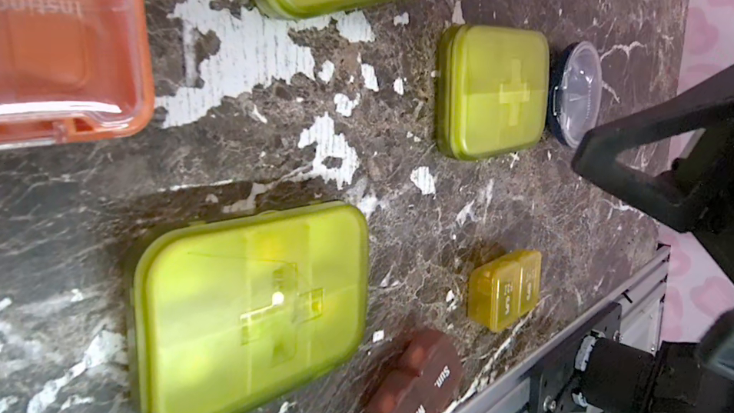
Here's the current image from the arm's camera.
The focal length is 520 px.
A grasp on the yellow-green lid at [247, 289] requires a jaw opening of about 9.4 centimetres.
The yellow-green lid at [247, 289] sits 18.6 centimetres from the camera.
